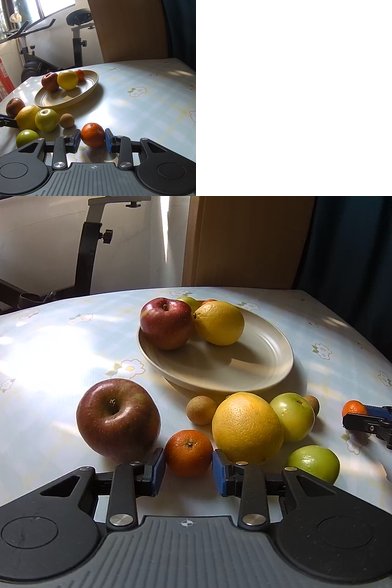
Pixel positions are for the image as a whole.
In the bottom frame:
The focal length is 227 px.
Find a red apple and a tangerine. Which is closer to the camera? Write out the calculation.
Red apple: at (166, 323), depth ≈ 23.5 cm
Tangerine: at (189, 453), depth ≈ 14.7 cm
Compare the depths: 14.7 < 23.5
Closer: tangerine
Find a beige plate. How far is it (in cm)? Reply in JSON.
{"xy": [252, 374], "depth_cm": 26.5}
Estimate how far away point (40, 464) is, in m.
0.17
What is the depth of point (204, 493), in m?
0.17
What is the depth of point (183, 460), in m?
0.15
